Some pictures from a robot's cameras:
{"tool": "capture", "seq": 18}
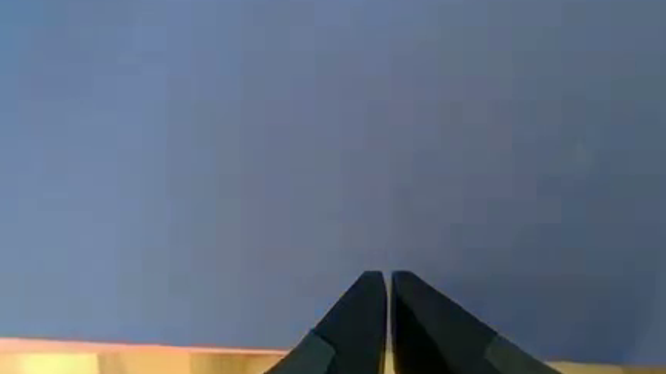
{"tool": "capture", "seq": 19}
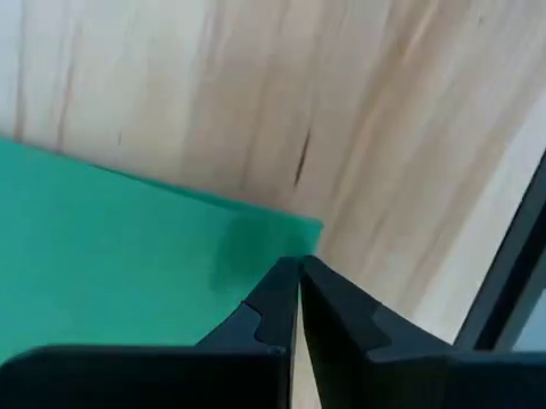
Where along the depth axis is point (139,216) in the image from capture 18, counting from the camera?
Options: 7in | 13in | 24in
7in

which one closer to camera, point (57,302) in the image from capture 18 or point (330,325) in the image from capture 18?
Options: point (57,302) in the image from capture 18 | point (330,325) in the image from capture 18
point (330,325) in the image from capture 18

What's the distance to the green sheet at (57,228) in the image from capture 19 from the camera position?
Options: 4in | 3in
4in

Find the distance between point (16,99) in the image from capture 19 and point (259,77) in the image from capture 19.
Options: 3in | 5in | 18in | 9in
3in

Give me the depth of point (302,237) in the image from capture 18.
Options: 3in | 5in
5in

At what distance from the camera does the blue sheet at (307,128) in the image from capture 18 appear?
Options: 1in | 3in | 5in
5in

